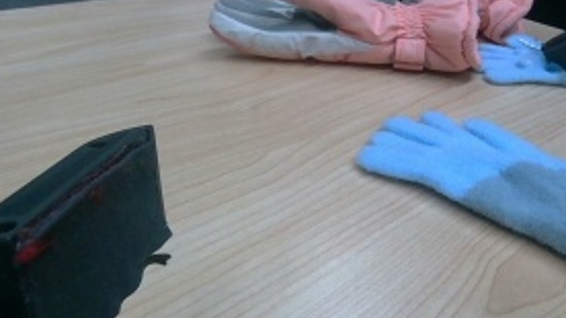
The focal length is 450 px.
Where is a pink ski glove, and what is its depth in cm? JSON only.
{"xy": [390, 17], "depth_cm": 32.3}
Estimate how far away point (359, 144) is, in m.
0.24
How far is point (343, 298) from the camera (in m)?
0.16
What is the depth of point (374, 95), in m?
0.30
